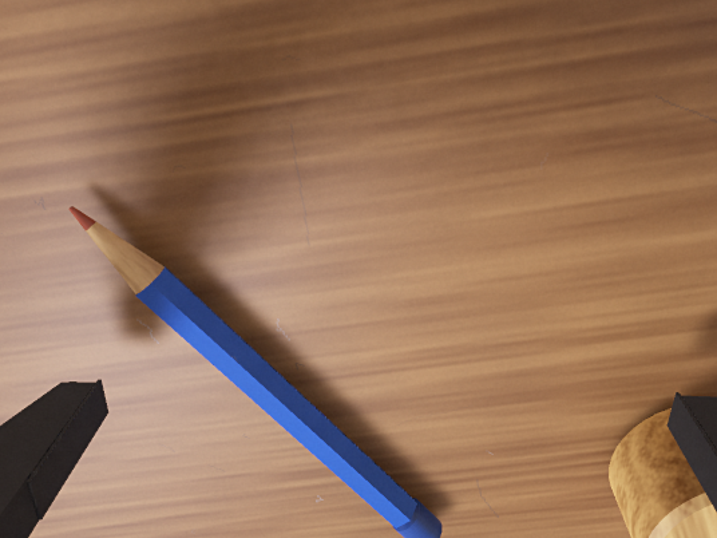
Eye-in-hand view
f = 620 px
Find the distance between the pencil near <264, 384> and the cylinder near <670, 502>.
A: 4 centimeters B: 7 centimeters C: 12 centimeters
B
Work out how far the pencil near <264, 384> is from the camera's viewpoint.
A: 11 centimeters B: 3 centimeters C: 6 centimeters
A
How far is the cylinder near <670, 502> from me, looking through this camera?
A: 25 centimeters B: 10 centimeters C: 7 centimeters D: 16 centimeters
B
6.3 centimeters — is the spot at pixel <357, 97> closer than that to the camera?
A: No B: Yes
A
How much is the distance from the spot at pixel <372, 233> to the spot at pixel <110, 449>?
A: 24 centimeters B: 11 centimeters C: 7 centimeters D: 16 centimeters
C
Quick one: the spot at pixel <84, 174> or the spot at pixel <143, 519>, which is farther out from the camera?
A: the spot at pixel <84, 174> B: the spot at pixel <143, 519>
B
